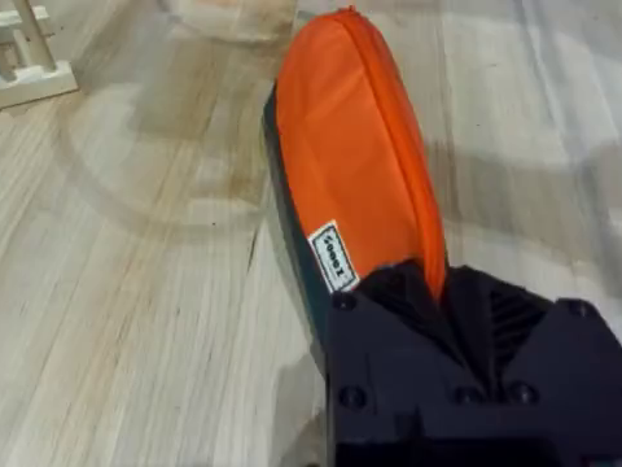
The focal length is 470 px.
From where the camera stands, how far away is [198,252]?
283 mm

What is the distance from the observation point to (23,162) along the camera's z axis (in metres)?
0.302

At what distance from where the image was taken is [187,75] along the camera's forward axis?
14.31 inches

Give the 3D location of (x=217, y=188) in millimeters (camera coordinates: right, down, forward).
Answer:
(-62, -29, 310)

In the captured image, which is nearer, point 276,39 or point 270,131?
point 270,131

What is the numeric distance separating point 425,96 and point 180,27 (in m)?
0.210

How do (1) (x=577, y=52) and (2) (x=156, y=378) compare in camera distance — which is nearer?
(2) (x=156, y=378)

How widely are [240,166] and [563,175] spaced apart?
0.243m

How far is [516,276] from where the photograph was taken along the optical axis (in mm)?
303

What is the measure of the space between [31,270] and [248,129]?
16.6cm

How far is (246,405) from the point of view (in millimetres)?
240

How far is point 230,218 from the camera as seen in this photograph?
0.299 meters

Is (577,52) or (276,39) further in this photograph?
(577,52)

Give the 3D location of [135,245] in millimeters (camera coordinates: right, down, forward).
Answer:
(-104, 7, 280)

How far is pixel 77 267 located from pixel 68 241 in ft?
0.062

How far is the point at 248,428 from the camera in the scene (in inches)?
9.21

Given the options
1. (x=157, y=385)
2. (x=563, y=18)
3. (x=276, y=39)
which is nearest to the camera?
(x=157, y=385)

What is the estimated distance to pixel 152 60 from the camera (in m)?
0.367

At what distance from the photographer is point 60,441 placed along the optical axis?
0.725 feet

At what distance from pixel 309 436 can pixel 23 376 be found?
144mm

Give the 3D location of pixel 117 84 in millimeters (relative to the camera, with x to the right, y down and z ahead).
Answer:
(-142, -109, 349)

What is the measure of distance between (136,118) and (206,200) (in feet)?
0.282

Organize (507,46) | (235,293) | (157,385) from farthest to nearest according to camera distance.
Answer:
1. (507,46)
2. (235,293)
3. (157,385)
